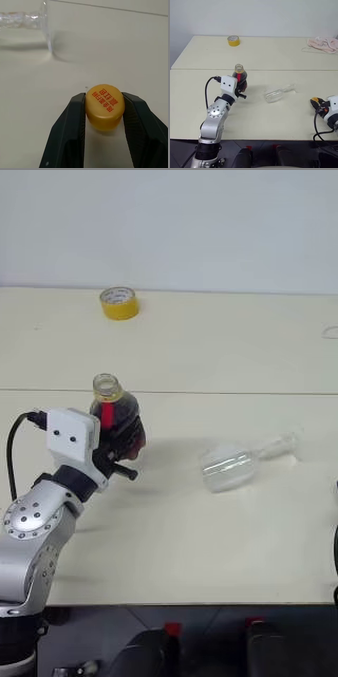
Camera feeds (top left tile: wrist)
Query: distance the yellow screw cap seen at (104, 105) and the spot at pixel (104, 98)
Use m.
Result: 0.005 meters
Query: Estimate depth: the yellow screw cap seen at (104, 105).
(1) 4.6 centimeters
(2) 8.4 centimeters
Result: 2
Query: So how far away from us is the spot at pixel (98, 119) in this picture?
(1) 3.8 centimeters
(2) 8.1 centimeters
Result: 2
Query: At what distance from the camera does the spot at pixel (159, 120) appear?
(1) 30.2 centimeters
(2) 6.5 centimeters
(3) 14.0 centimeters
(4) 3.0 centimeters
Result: 2
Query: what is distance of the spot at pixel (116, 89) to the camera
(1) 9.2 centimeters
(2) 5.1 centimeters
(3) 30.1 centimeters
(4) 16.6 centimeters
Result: 1
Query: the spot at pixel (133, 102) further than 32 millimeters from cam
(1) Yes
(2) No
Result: 1
